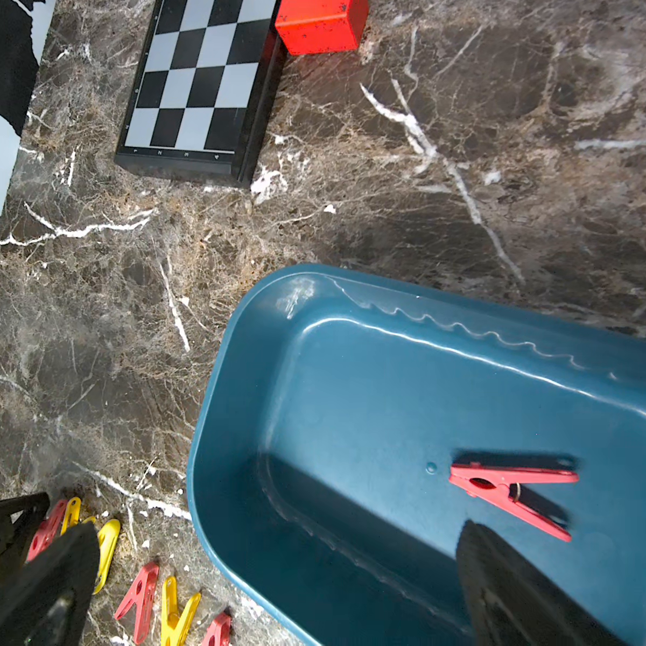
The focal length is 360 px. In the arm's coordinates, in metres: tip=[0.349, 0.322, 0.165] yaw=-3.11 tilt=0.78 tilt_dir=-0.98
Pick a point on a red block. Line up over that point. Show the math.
Red block: at (318, 25)
Going straight down, the gripper lands at: (389, 461)
Offset right in the picture ≈ -0.029 m
Offset up in the picture ≈ 0.276 m
Picture right, in the arm's axes = (cos(yaw), sin(yaw)) = (cos(-3.11), sin(-3.11)) = (-1.000, -0.032)
Picture up, in the arm's axes = (-sin(yaw), cos(yaw)) = (0.032, -1.000)
Move = offset right × picture right + offset up × picture up = -0.029 × (-1.000, -0.032) + 0.276 × (0.032, -1.000) = (0.038, -0.275) m
Target = tip + move = (0.349, 0.322) + (0.038, -0.275) = (0.387, 0.047) m
Distance to move = √(0.038² + (-0.275)²) = 0.278 m
Lined up already (within 0.02 m)? 0.278 ≥ 0.02, so no
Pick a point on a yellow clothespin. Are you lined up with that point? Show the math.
Yellow clothespin: at (174, 622)
Going straight down, the gripper lands at: (389, 461)
Offset right in the picture ≈ -0.166 m
Offset up in the picture ≈ -0.123 m
Picture right, in the arm's axes = (cos(yaw), sin(yaw)) = (cos(-3.11), sin(-3.11)) = (-1.000, -0.032)
Picture up, in the arm's axes = (-sin(yaw), cos(yaw)) = (0.032, -1.000)
Move = offset right × picture right + offset up × picture up = -0.166 × (-1.000, -0.032) + (-0.123) × (0.032, -1.000) = (0.162, 0.128) m
Target = tip + move = (0.349, 0.322) + (0.162, 0.128) = (0.511, 0.450) m
Distance to move = √(0.162² + 0.128²) = 0.206 m
Lined up (within 0.02 m)? 0.206 ≥ 0.02, so no
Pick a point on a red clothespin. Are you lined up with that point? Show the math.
Red clothespin: at (486, 483)
Going straight down, the gripper lands at: (389, 461)
Offset right in the picture ≈ 0.051 m
Offset up in the picture ≈ -0.006 m
Picture right, in the arm's axes = (cos(yaw), sin(yaw)) = (cos(-3.11), sin(-3.11)) = (-1.000, -0.032)
Picture up, in the arm's axes = (-sin(yaw), cos(yaw)) = (0.032, -1.000)
Move = offset right × picture right + offset up × picture up = 0.051 × (-1.000, -0.032) + (-0.006) × (0.032, -1.000) = (-0.051, 0.004) m
Target = tip + move = (0.349, 0.322) + (-0.051, 0.004) = (0.298, 0.326) m
Distance to move = √((-0.051)² + 0.004²) = 0.051 m
Lined up (within 0.02 m)? 0.051 ≥ 0.02, so no
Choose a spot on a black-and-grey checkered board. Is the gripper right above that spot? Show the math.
Black-and-grey checkered board: at (210, 34)
Going straight down, the gripper lands at: (389, 461)
Offset right in the picture ≈ -0.119 m
Offset up in the picture ≈ 0.308 m
Picture right, in the arm's axes = (cos(yaw), sin(yaw)) = (cos(-3.11), sin(-3.11)) = (-1.000, -0.032)
Picture up, in the arm's axes = (-sin(yaw), cos(yaw)) = (0.032, -1.000)
Move = offset right × picture right + offset up × picture up = -0.119 × (-1.000, -0.032) + 0.308 × (0.032, -1.000) = (0.129, -0.304) m
Target = tip + move = (0.349, 0.322) + (0.129, -0.304) = (0.478, 0.018) m
Distance to move = √(0.129² + (-0.304)²) = 0.330 m
Lined up (within 0.02 m)? 0.330 ≥ 0.02, so no
